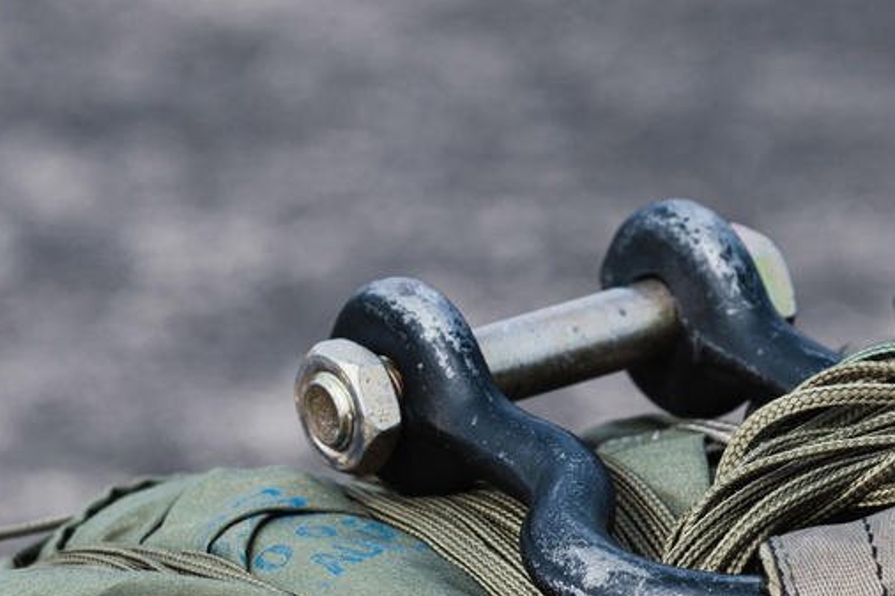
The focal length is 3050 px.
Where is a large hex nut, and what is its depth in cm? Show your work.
Position in the image: (349, 405)
Edges: (328, 340), (368, 473)
Size in pixels = sqrt((368 - 328)**2 + (473 - 340)**2) = 139 px
Physical size ~ 2.8 cm
Distance = focal length * physical size / size in pixels = 3050 * 2.8 / 139 = 61.4 cm
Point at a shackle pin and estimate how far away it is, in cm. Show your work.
Position in the image: (510, 354)
Edges: (301, 421), (789, 273)
Size in pixels = sqrt((789 - 301)**2 + (421 - 273)**2) = 510 px
Physical size ~ 10.7 cm
Distance = focal length * physical size / size in pixels = 3050 * 10.7 / 510 = 64.0 cm
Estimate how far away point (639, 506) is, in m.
0.593
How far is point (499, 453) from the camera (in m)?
0.596
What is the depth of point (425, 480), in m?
0.617
